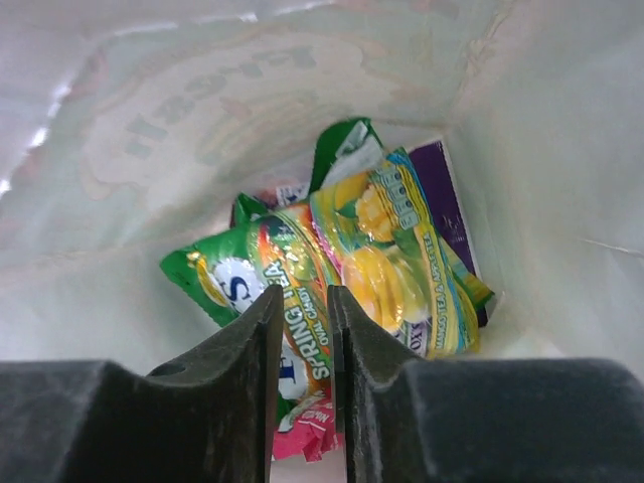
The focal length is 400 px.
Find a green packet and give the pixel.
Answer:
[216,277]

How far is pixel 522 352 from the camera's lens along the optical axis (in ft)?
0.870

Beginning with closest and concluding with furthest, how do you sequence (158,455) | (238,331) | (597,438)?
(597,438) < (158,455) < (238,331)

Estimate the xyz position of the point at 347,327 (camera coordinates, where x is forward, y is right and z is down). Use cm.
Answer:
(10.3, 0.6, 2.2)

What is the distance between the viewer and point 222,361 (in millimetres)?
79

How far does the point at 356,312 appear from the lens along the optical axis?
114 mm

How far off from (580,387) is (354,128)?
220 millimetres

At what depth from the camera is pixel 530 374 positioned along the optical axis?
0.034 m

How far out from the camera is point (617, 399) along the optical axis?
0.107 feet

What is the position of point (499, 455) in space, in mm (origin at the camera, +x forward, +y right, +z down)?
(31, 14, 17)

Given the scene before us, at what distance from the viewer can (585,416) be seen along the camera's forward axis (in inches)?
1.24

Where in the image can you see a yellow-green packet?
[392, 252]

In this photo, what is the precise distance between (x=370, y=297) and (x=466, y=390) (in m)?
0.180

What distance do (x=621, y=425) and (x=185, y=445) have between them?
0.170 ft

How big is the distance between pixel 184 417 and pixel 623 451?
0.161 ft

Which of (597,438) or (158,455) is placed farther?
(158,455)

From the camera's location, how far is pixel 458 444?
35mm

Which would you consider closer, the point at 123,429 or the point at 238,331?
the point at 123,429

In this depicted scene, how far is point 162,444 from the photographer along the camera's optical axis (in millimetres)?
51
